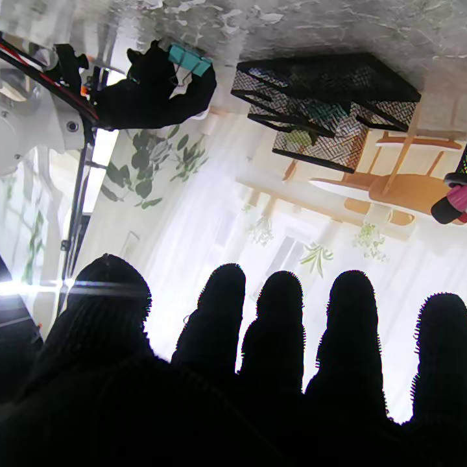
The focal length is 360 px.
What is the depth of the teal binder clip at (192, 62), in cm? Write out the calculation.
Physical span ≈ 5.3 cm
Endpoints: (169, 51), (207, 69)
Span in pixels = √((207 - 169)² + (69 - 51)²) = 42 px
Distance from the camera = focal length × physical span / span in pixels = 360 × 5.3 / 42 = 45.4 cm
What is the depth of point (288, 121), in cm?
42.4
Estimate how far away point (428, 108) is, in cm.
41.4
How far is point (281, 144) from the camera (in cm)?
45.7
